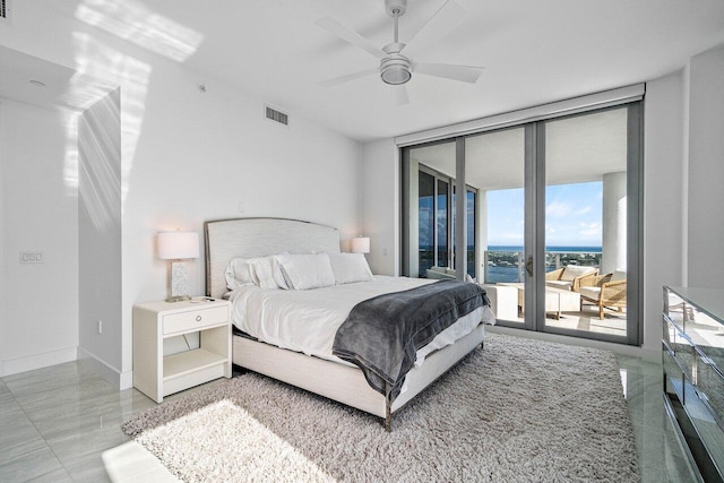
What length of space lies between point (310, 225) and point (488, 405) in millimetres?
2917

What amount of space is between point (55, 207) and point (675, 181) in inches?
234

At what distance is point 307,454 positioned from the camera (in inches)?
75.5

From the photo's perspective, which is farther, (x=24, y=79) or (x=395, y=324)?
(x=24, y=79)

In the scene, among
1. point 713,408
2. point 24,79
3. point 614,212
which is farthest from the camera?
point 614,212

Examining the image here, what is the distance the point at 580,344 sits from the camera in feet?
13.1

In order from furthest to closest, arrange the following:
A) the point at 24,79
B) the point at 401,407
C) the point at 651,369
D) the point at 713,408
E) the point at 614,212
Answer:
the point at 614,212
the point at 651,369
the point at 24,79
the point at 401,407
the point at 713,408

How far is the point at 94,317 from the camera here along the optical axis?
10.6 ft

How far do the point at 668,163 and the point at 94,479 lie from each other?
197 inches

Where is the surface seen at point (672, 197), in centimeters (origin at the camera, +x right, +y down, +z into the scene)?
(300, -43, 341)

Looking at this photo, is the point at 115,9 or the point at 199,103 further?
the point at 199,103

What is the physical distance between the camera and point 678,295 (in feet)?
7.27

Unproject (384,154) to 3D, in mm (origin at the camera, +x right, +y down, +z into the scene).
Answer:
(346, -1365, 5531)

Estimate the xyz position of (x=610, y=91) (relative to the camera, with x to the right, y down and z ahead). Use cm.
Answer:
(260, -158, 370)

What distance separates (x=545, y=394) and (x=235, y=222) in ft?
10.3

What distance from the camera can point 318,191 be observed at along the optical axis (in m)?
4.86

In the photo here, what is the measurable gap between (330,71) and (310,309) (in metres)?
2.23

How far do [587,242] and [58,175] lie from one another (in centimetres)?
556

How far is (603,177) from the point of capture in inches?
156

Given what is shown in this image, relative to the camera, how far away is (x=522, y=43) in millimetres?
2855

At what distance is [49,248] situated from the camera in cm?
332

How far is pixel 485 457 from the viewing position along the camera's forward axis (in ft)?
6.24

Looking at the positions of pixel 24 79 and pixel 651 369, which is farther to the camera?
pixel 651 369
